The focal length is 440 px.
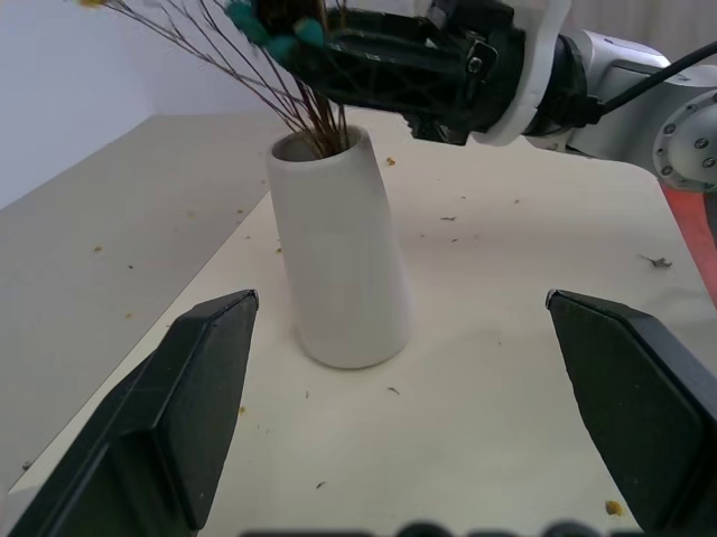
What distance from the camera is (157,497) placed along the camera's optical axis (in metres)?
0.063

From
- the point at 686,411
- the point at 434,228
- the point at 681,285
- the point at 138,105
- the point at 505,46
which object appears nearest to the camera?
the point at 686,411

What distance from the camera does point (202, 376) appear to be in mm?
70

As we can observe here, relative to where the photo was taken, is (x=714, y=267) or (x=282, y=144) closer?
(x=282, y=144)

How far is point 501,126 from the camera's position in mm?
207

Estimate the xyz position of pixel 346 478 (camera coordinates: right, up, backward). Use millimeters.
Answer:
(-6, -109, -231)

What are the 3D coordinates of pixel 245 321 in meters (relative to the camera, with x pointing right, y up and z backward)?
(-0.024, -0.011, -0.096)

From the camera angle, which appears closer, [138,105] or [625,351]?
[625,351]

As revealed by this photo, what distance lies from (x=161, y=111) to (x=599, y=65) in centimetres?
81.2

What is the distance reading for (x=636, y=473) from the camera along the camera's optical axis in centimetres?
7.1

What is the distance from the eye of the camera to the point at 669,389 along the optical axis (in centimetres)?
6.4

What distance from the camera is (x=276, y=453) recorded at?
0.814 feet

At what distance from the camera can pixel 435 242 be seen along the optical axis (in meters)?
0.379

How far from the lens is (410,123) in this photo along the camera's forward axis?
0.224 meters

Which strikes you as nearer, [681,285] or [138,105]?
[681,285]

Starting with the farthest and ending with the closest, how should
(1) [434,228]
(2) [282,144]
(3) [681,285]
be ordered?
(1) [434,228], (3) [681,285], (2) [282,144]

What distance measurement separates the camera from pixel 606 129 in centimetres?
23.6

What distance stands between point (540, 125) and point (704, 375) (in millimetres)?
194

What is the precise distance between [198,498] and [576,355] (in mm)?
76

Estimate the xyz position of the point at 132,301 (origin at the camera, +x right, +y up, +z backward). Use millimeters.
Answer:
(-196, -26, -382)

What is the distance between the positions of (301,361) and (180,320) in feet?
0.734

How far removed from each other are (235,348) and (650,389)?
0.238ft

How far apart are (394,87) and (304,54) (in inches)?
1.53
